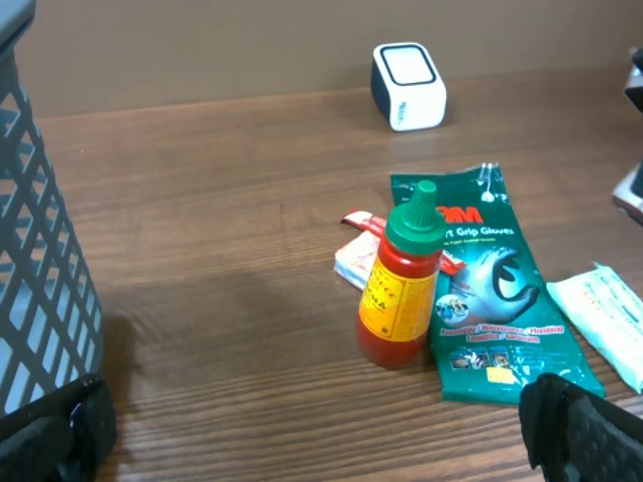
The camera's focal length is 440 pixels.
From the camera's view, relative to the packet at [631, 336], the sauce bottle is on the left.
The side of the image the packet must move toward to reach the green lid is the left.
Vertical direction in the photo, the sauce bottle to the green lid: up.
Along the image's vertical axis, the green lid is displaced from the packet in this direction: up.
